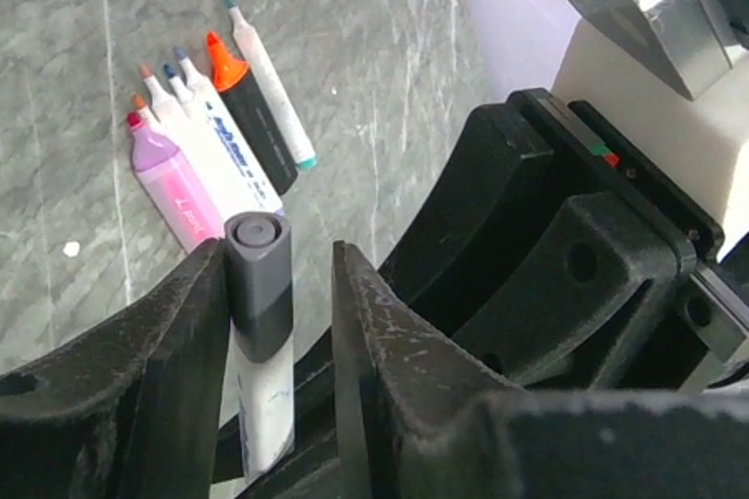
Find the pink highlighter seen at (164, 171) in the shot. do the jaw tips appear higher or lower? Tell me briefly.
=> In the shot, the jaw tips appear lower than the pink highlighter seen at (164, 171).
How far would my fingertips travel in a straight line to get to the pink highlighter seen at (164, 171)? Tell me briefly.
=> The distance from the fingertips to the pink highlighter seen at (164, 171) is 18.6 centimetres.
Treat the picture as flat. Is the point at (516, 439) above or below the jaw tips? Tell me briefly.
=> The point at (516, 439) appears below the jaw tips in the picture.
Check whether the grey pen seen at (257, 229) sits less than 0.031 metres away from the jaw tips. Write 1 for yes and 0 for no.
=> 1
